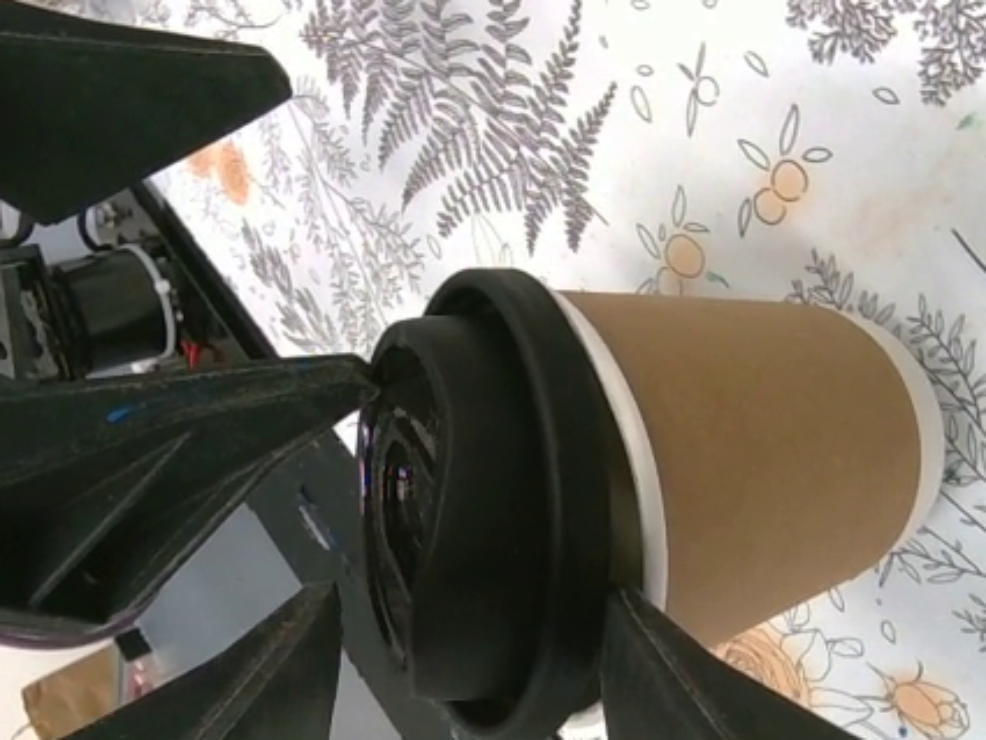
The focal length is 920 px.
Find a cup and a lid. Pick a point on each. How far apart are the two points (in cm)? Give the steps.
Cup: at (711, 453), depth ~ 15.6 cm
Lid: at (488, 427), depth ~ 14.7 cm
Offset in the image plane ~ 3.8 cm
Depth offset = 15.6 - 14.7 = 0.9 cm
Total distance = sqrt(offset in the image plane**2 + depth offset**2) = sqrt(3.8**2 + 0.9**2) = 3.9 cm
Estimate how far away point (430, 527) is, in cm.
14.8
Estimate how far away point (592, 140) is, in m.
0.26
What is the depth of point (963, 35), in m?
0.18
